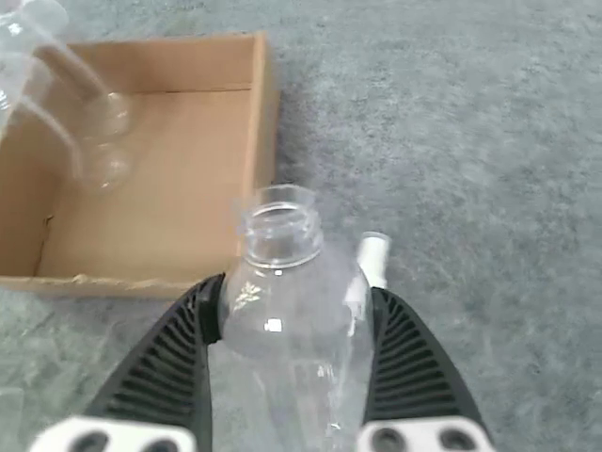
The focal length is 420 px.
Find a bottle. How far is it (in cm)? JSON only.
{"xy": [295, 305], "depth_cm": 11.4}
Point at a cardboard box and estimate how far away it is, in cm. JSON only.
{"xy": [149, 237], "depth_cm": 28.6}
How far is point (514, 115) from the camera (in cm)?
29.6
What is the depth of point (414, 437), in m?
0.077
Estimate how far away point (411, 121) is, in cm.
30.3
